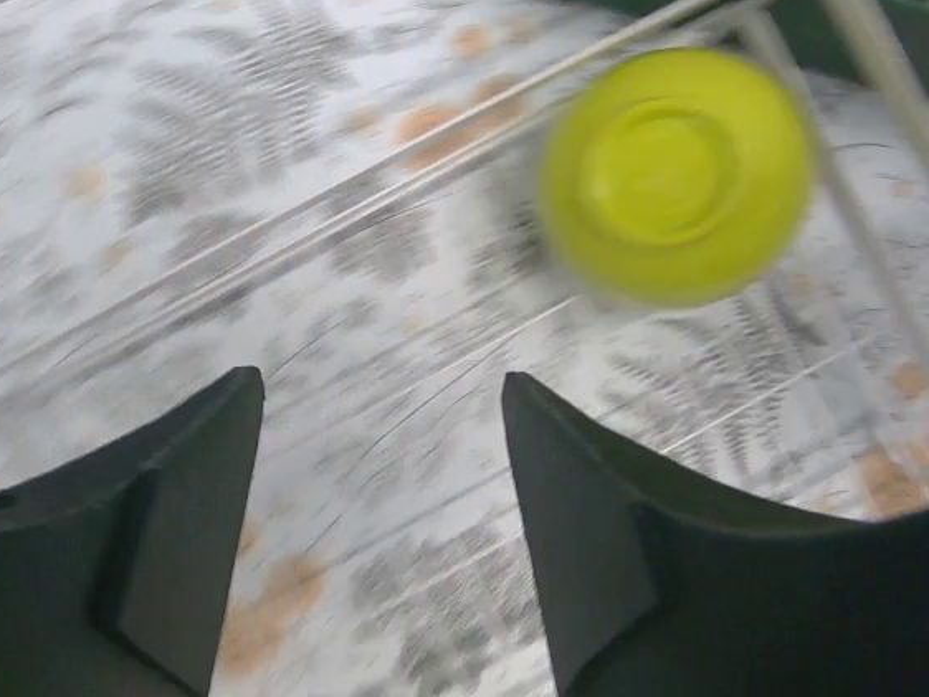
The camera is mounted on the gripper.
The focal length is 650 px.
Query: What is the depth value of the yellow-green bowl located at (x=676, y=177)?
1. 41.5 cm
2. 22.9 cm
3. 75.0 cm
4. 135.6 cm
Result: 2. 22.9 cm
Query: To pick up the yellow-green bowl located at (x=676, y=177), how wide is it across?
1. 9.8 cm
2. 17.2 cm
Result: 1. 9.8 cm
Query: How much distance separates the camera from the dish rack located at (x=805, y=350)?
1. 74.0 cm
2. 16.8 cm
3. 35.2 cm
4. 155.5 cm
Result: 3. 35.2 cm
